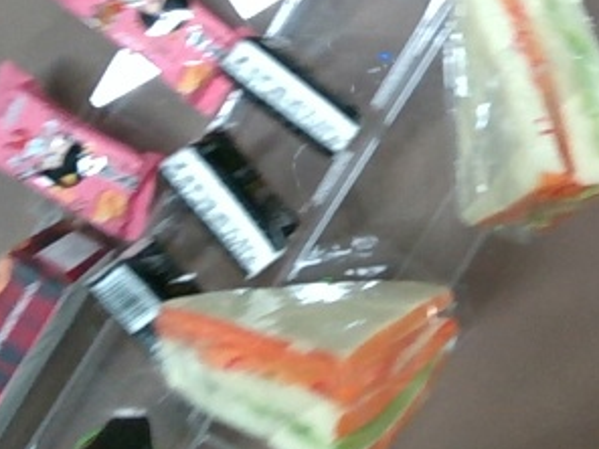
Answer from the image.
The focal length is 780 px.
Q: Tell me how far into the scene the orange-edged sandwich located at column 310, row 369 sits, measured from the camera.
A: 32.4 centimetres
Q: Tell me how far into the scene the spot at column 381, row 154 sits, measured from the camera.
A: 53.7 centimetres
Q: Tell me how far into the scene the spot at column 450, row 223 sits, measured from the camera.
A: 54.1 centimetres
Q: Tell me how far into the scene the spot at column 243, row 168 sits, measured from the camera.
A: 43.5 centimetres
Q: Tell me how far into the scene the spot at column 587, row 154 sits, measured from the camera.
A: 30.1 centimetres
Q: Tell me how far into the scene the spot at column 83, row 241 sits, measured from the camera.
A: 52.4 centimetres
